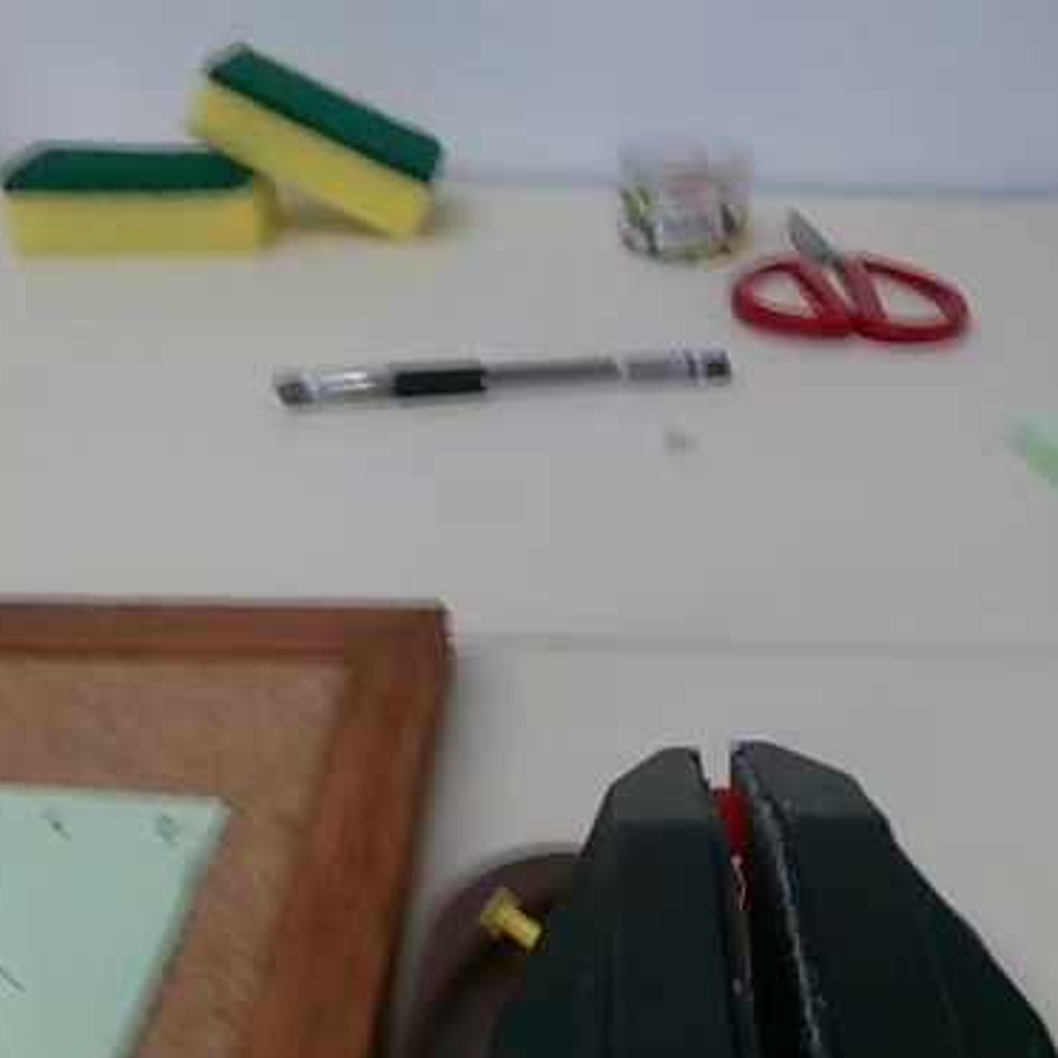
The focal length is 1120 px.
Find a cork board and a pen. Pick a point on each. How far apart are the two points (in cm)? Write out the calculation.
Cork board: at (291, 712), depth ≈ 21.6 cm
Pen: at (647, 368), depth ≈ 37.9 cm
Gap across the image ≈ 13.5 cm
Depth gap = 37.9 − 21.6 = 16.3 cm
Straight-line distance = √(gap across the image² + depth gap²) = √(13.5² + 16.3²) = 21.2 cm
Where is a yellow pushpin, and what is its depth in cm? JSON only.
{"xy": [499, 917], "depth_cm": 17.5}
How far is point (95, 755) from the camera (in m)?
0.21
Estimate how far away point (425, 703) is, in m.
0.21
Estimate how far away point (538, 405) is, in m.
0.36
